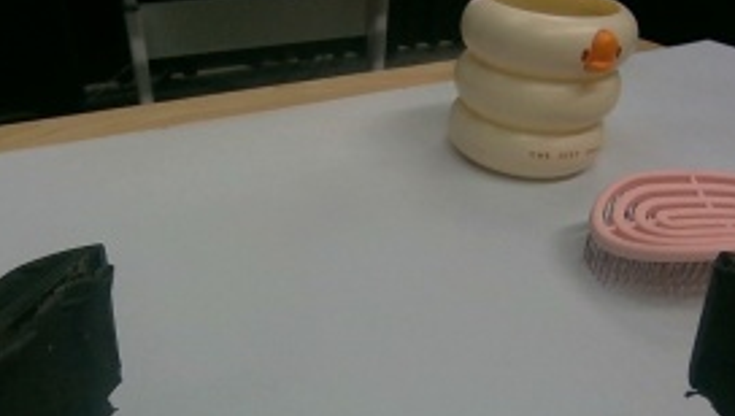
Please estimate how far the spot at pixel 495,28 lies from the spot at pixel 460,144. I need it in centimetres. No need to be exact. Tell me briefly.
The distance from the spot at pixel 495,28 to the spot at pixel 460,144 is 8 centimetres.
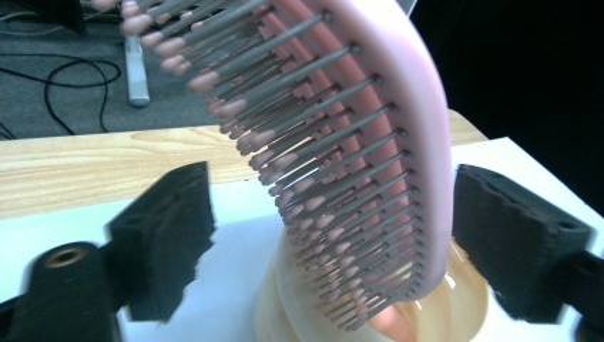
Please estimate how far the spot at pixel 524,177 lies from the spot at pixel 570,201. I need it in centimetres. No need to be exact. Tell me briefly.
The distance from the spot at pixel 524,177 to the spot at pixel 570,201 is 6 centimetres.
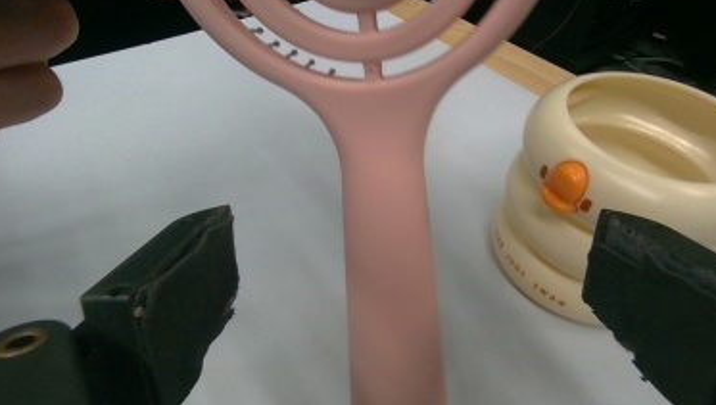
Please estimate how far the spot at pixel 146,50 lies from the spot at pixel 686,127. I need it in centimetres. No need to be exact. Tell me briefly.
The distance from the spot at pixel 146,50 to the spot at pixel 686,127 is 44 centimetres.
